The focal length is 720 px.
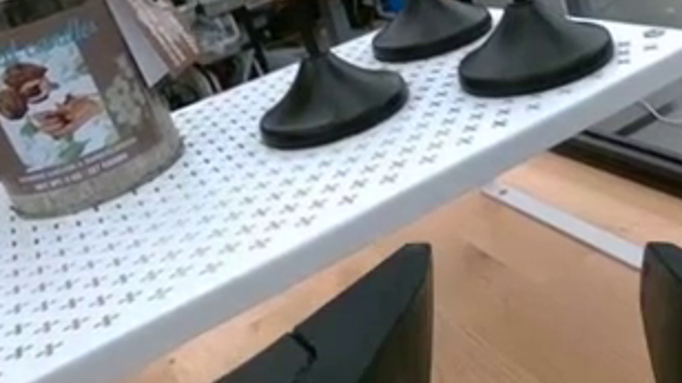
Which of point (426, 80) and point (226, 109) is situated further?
point (226, 109)

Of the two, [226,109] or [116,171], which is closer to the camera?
[116,171]

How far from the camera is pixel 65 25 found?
29.8 centimetres

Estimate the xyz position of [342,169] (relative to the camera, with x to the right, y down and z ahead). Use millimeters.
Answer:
(2, -9, 270)

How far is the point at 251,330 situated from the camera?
450 millimetres

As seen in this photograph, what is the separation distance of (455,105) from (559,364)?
0.138 m

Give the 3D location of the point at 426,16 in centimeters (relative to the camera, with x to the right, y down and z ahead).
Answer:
(4.6, -9.3, 37.5)

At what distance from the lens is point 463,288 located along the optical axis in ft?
1.356

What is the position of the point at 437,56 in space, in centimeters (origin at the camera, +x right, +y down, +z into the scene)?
(5.0, -7.0, 36.4)

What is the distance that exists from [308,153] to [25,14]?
118mm

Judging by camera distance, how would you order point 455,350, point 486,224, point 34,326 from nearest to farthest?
point 34,326 < point 455,350 < point 486,224

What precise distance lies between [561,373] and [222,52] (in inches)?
82.98

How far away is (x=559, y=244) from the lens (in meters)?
0.422

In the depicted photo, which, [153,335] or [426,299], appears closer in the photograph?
[426,299]

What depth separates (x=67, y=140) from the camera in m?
0.309

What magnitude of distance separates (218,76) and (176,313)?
2221 millimetres

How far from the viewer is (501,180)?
0.517 m

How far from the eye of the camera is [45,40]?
0.295 m

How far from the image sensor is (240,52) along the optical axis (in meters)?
2.365

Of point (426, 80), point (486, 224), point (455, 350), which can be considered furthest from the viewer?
point (486, 224)

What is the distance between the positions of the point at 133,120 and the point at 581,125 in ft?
0.610

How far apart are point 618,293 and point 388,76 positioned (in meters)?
0.169

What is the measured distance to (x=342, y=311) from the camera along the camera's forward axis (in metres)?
0.083
